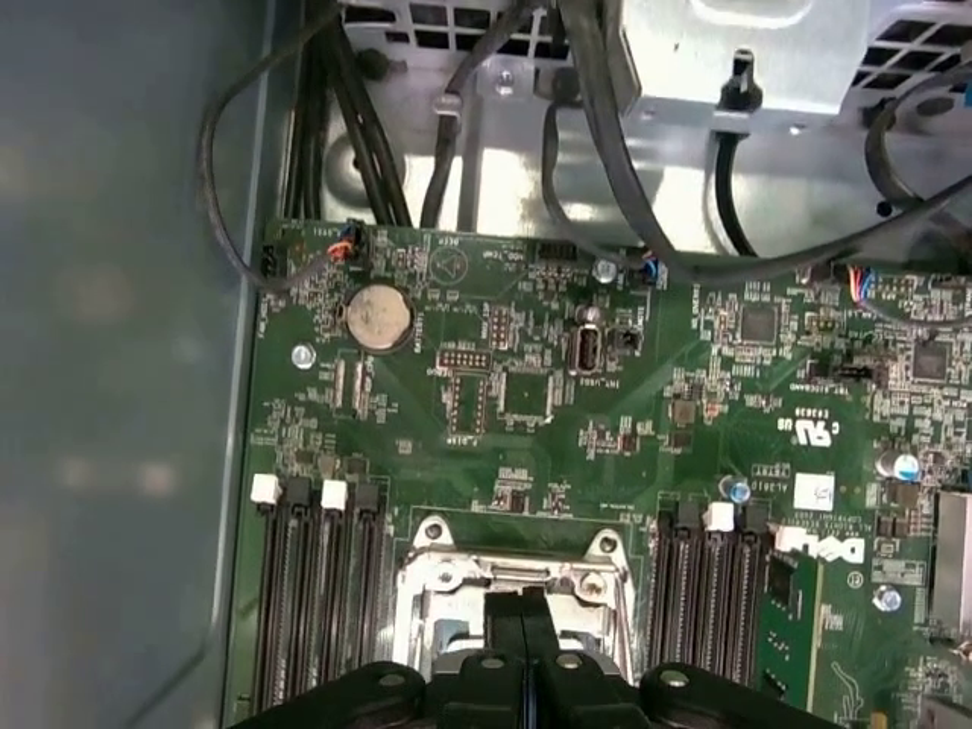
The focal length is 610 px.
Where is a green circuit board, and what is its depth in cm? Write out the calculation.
Position in the image: (535, 403)
Opposite edges: (245, 435), (932, 509)
Span in the image = sqrt((932 - 245)^2 + (509 - 435)^2) = 691 px
Actual span ≈ 22.5 cm
Depth = focal length * actual span / span in the image = 610 * 22.5 / 691 = 19.9 cm
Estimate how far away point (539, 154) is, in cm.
21.0
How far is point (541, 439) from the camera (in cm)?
19.4
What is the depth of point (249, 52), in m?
0.176
